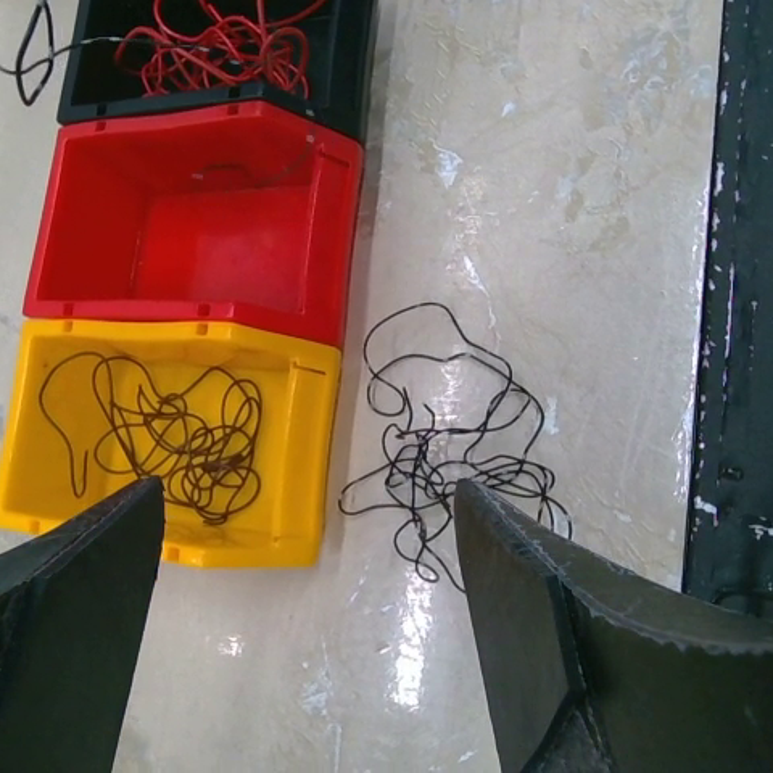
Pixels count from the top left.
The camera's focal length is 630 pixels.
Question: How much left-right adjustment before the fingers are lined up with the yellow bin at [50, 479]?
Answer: 16.2 centimeters to the left

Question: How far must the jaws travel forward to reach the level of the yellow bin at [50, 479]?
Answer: 12.7 centimeters

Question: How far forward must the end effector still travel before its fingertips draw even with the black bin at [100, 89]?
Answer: 32.4 centimeters

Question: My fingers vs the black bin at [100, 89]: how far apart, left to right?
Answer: 14.2 centimeters to the left

